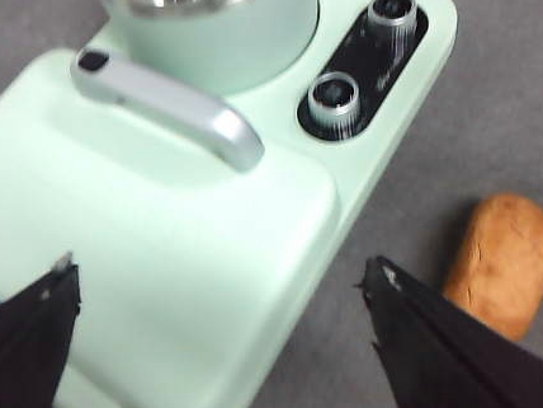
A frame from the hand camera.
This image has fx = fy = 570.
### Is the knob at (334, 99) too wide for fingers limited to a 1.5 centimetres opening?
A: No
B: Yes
B

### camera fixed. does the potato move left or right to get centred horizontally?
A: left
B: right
A

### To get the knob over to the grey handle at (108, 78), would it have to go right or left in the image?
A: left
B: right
A

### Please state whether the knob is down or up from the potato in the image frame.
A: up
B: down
A

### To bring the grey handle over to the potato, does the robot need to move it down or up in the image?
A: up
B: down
B

